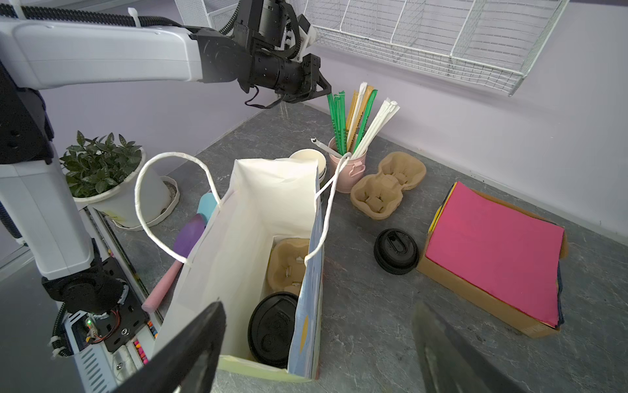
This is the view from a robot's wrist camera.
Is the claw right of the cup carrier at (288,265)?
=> yes
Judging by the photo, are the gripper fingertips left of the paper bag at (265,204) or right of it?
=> right
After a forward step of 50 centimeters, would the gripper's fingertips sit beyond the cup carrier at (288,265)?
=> yes
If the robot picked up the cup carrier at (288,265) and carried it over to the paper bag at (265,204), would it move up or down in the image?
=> up
